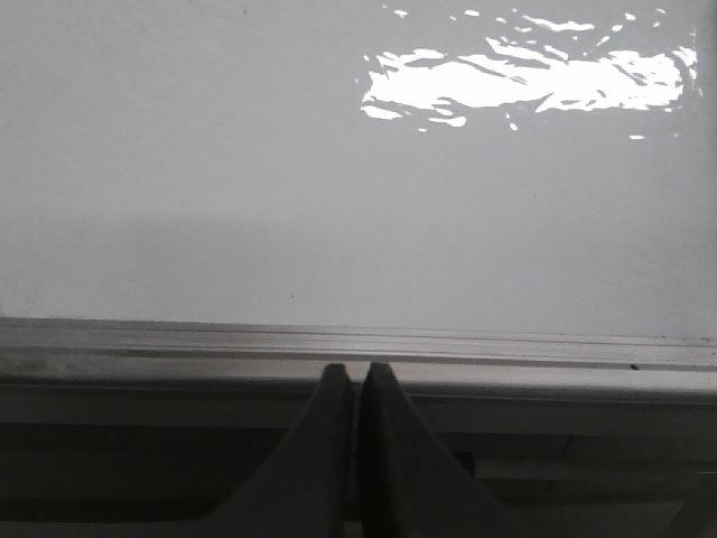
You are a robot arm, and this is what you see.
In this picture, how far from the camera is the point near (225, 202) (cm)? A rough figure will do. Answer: Approx. 19 centimeters
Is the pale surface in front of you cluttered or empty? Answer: Empty.
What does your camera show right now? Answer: I see a plain, glossy pale surface with a bright reflection near the top, a metallic-looking edge along its bottom, and a dark area below with dark gripper fingers in front.
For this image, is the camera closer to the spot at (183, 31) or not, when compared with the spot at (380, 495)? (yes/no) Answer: No
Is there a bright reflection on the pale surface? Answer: Yes, near the top.
